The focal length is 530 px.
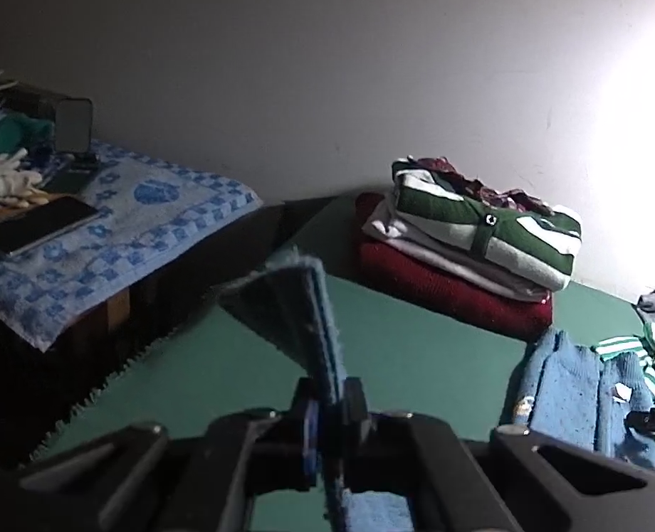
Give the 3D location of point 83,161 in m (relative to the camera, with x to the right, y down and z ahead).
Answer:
(-0.383, -0.162, 0.759)

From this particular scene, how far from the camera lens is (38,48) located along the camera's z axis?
2.955 feet

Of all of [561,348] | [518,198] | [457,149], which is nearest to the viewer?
[561,348]

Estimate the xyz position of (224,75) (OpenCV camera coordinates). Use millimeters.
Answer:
(-169, -310, 818)

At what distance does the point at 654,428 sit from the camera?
40.2 centimetres

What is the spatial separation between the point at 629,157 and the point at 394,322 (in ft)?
1.439

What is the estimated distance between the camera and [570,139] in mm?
697

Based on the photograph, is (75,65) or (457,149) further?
(75,65)

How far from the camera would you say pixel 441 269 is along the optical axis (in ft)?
2.004

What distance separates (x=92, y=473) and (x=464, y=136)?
75.0cm

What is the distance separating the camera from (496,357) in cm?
57.0

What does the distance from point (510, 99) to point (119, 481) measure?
0.748 meters

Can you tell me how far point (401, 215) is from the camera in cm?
60.2

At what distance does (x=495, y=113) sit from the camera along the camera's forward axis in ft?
2.358

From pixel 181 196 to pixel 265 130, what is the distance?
18.6 centimetres

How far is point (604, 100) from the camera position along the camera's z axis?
0.655 m

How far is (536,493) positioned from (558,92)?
731 mm

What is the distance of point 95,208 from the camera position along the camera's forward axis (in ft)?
2.193

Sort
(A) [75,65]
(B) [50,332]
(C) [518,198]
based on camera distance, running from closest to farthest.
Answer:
(B) [50,332] → (C) [518,198] → (A) [75,65]

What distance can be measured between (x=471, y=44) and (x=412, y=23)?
0.296 ft

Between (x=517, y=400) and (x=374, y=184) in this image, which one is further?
(x=374, y=184)

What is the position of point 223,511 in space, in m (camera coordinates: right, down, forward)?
(-0.014, 0.033, 0.064)

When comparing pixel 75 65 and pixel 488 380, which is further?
pixel 75 65
